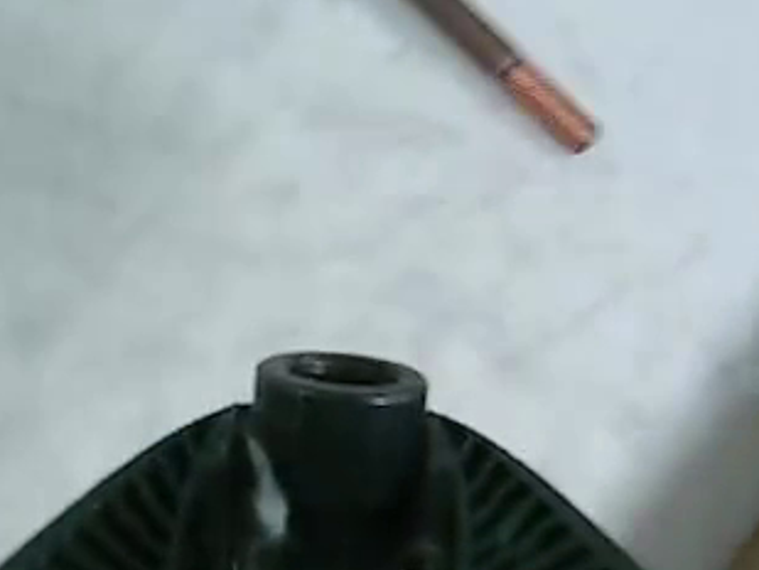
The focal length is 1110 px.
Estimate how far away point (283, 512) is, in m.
0.123
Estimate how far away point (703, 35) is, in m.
0.275
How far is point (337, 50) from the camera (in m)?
0.255
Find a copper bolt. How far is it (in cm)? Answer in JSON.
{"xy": [475, 33], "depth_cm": 25.2}
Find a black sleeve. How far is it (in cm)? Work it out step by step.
Pixel: (327, 522)
Edge pixels: (251, 531), (418, 540)
Apparent span = sqrt((418 - 251)^2 + (540 - 531)^2) = 167 px
Real span ≈ 1.9 cm
Depth = focal length * real span / apparent span = 1110 * 1.9 / 167 = 12.6 cm
